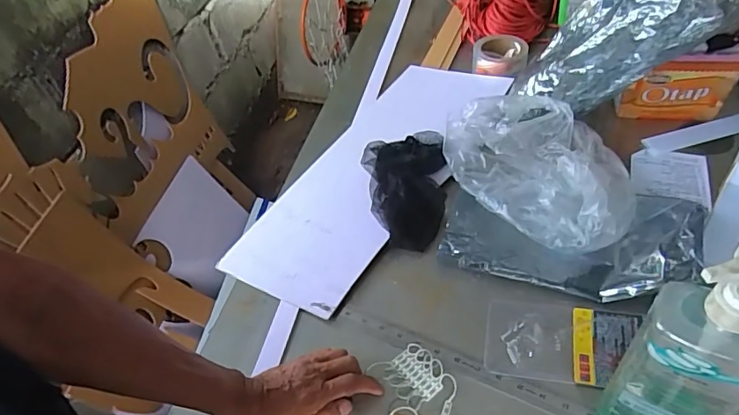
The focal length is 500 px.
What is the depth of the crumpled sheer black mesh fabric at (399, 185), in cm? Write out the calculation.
Edges: (417, 133), (418, 253)
Physical size ≈ 18.3 cm
Size in pixels = √((418 − 417)² + (253 − 133)²) = 120 px
Depth = focal length × physical size / size in pixels = 500 × 18.3 / 120 = 76.2 cm
